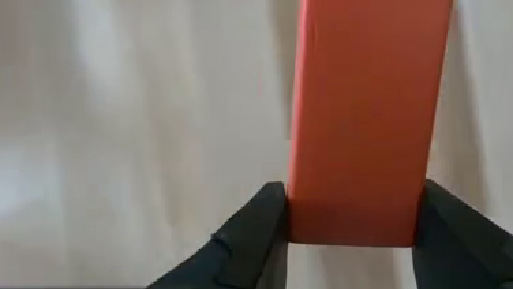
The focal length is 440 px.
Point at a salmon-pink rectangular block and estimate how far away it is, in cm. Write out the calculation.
Position in the image: (377, 3)
Endpoints: (295, 97), (434, 110)
Apparent size = √((434 − 295)² + (110 − 97)²) = 140 px
Physical size ≈ 2.8 cm
Distance = focal length × physical size / apparent size = 440 × 2.8 / 140 = 8.8 cm
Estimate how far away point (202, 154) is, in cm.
22.1
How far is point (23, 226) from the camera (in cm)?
24.3
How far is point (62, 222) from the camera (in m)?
0.238
